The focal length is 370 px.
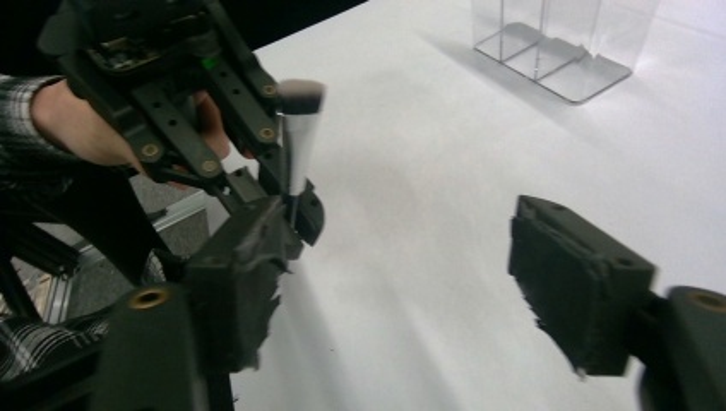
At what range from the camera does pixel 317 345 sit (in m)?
0.218

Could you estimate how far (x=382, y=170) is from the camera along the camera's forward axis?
291mm

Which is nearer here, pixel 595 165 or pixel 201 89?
pixel 201 89

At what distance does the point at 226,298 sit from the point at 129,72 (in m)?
0.128

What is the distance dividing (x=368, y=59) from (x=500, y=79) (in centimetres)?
14.1

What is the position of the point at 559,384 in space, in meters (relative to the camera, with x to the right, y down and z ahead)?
(0.094, 0.086, 0.176)

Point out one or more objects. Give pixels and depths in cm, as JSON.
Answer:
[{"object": "brush", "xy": [297, 146], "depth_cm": 13.1}, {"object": "organizer", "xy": [565, 43], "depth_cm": 25.7}]

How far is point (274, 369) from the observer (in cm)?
21.5

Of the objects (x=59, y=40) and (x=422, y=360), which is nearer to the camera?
(x=59, y=40)

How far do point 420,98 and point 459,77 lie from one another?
0.137 ft

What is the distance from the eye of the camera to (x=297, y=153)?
0.133 metres

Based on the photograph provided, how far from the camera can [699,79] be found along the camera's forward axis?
0.875ft

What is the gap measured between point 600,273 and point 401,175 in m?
0.218

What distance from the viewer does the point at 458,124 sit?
0.302m

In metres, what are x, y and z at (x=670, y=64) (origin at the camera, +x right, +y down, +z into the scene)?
(0.236, -0.108, 0.283)

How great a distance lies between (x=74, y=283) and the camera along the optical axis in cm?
119.4

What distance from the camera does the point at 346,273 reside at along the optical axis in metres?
0.242
